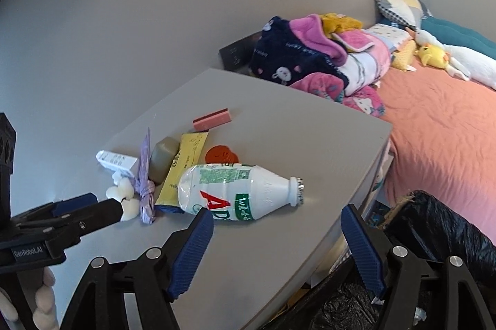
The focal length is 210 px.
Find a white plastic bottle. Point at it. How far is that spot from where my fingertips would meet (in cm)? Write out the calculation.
Where the fingertips would meet: at (279, 213), depth: about 12.9 cm
White plastic bottle: at (233, 191), depth: about 21.3 cm
Forward = object depth - fingertip depth = 21.3 - 12.9 = 8.4 cm
Right of the fingertips: about -4.6 cm
Down from the fingertips: about 0.1 cm
Straight-line distance = sqrt(forward^2 + right^2 + down^2) = sqrt(8.4^2 + (-4.6)^2 + 0.1^2) = 9.6 cm
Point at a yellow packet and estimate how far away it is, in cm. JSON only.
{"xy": [187, 157], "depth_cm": 28.0}
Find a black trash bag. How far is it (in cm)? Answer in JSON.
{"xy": [435, 233], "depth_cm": 28.6}
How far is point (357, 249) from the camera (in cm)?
8.7
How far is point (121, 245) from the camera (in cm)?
21.8
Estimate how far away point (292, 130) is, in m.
0.316
